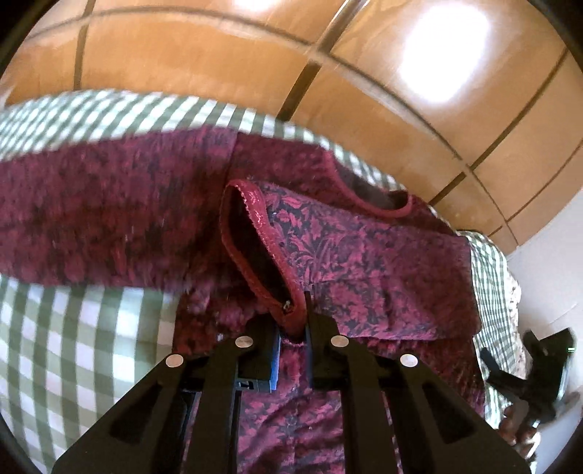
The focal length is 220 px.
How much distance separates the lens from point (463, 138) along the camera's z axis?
0.957ft

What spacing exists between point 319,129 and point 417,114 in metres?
0.165

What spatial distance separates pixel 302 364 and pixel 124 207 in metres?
0.153

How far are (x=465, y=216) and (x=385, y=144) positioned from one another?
396 millimetres

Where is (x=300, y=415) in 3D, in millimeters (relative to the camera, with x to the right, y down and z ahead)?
(7, 107, 106)

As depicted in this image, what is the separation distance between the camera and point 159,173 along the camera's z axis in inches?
5.66

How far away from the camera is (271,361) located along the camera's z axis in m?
0.069

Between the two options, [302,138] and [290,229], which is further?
[302,138]

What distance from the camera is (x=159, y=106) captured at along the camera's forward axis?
0.652 feet

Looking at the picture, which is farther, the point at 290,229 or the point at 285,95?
the point at 285,95

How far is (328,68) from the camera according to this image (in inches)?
8.45

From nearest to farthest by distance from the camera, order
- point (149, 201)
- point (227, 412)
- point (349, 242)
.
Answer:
point (227, 412), point (149, 201), point (349, 242)

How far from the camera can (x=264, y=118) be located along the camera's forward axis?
0.852 feet

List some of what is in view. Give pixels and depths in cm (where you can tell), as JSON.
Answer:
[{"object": "green-and-white checked cloth", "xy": [73, 346]}, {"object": "small maroon garment", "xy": [364, 248]}, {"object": "round neckline", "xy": [379, 197], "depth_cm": 27.4}, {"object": "pale wall", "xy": [547, 263]}]

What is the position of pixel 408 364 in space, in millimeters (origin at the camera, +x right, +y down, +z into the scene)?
(40, 42, 59)

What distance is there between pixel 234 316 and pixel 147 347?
5.7 cm

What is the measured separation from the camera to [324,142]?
29.1 centimetres

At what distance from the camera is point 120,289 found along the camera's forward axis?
0.346 feet
